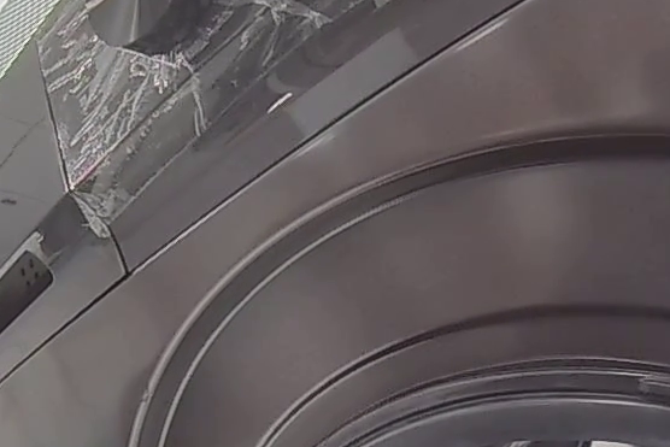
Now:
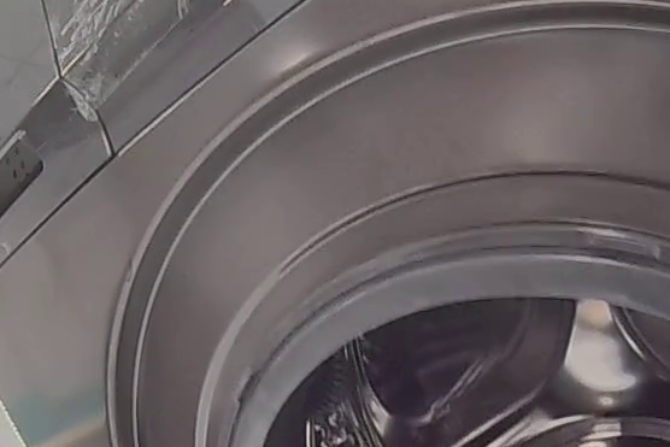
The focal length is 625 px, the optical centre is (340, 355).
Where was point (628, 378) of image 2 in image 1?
out of view
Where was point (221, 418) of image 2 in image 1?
out of view
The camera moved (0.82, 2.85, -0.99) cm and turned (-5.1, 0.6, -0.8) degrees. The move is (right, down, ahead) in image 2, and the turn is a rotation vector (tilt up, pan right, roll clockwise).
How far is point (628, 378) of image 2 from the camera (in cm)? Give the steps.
Match in image 1: out of view, so can't triangulate
Depth by eye ≈ 46.8 cm
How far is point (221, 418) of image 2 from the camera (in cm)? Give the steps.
Match in image 1: out of view, so can't triangulate
Depth by eye ≈ 28.8 cm
